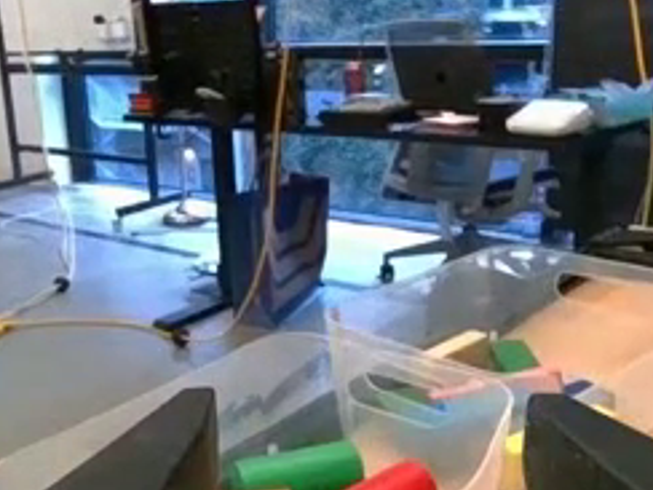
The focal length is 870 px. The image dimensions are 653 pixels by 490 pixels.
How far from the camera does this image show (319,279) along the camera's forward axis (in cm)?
337.9

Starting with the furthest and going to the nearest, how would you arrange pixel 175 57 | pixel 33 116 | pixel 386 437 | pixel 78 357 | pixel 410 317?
pixel 33 116
pixel 78 357
pixel 175 57
pixel 410 317
pixel 386 437

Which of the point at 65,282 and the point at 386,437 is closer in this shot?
the point at 386,437

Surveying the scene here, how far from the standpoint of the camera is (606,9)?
3051mm

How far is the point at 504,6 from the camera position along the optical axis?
11.020ft

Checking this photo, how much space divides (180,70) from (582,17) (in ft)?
4.754

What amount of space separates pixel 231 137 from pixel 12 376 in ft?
3.562

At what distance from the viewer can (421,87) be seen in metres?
2.526

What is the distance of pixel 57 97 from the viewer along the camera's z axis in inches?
191.64

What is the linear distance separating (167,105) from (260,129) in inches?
12.78

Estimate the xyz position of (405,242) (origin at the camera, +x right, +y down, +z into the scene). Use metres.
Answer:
(0.319, -0.008, 3.623)

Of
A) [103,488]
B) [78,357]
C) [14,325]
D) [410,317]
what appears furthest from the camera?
[14,325]

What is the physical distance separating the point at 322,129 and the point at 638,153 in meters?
0.847

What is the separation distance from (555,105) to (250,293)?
1336mm

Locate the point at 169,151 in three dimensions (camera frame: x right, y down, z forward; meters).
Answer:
(-0.795, -0.469, 4.356)

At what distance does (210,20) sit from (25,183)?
2959 millimetres

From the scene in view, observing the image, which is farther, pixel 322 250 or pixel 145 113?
pixel 322 250

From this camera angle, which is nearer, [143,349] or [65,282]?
[143,349]

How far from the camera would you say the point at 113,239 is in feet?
13.564

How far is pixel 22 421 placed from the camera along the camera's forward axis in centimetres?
236.1

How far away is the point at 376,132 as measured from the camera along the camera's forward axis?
7.645ft

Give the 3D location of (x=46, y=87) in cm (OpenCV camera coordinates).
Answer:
(-159.8, -89.7, 488.4)

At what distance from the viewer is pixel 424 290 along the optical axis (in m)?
0.618
